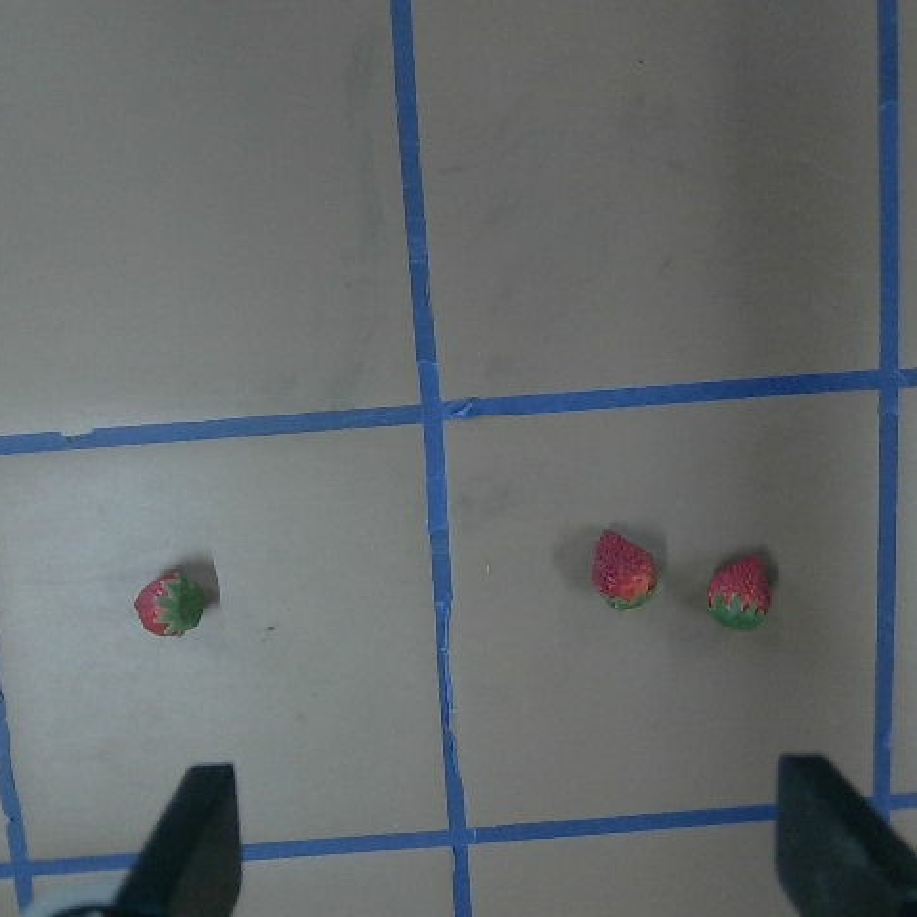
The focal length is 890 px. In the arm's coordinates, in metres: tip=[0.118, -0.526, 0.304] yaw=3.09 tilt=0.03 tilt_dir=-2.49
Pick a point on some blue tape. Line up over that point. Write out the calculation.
Blue tape: at (417, 186)
Going straight down, the gripper lands at: (451, 521)
Gap right in the picture ≈ -0.015 m
Gap up in the picture ≈ 0.169 m
Picture right, in the arm's axes = (cos(yaw), sin(yaw)) = (cos(3.09), sin(3.09)) = (-0.999, 0.052)
Picture up, in the arm's axes = (-sin(yaw), cos(yaw)) = (-0.052, -0.999)
Move = gap right × picture right + gap up × picture up = -0.015 × (-0.999, 0.052) + 0.169 × (-0.052, -0.999) = (0.006, -0.170) m
New position = tip + move = (0.118, -0.526) + (0.006, -0.170) = (0.124, -0.696) m
Distance to move = √(0.006² + (-0.170)²) = 0.170 m
Lined up already (within 0.02 m)? 0.170 ≥ 0.02, so no
